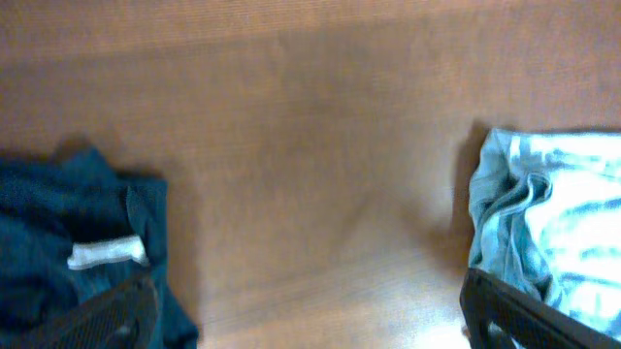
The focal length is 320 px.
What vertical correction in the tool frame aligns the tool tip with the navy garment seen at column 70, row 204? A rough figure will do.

6 centimetres down

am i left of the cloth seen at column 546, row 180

Yes

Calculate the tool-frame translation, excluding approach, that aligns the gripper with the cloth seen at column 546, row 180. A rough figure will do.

21 centimetres right, 6 centimetres down

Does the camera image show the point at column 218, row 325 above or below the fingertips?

Below

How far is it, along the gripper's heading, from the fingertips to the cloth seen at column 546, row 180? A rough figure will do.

About 18 centimetres

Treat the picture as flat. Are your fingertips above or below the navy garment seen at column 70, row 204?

Below

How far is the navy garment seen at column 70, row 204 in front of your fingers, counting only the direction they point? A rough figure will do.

About 15 centimetres

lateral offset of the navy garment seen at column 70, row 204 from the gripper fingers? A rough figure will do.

20 centimetres left

